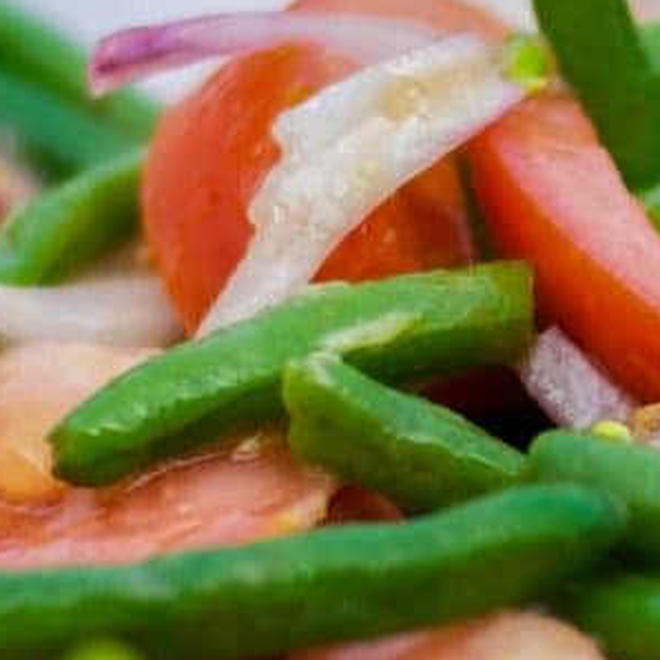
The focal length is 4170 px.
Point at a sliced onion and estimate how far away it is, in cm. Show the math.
Pixel: (246, 38)
Edge pixels: (94, 52), (428, 29)
Apparent size = sqrt((428 - 94)**2 + (52 - 29)**2) = 335 px
Real size ~ 2.8 cm
Distance from the camera = focal length * real size / apparent size = 4170 * 2.8 / 335 = 34.9 cm
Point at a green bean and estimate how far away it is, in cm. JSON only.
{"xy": [235, 594], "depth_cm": 27.0}
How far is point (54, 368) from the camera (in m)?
0.32
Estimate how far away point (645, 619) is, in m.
0.27
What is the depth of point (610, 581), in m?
0.28
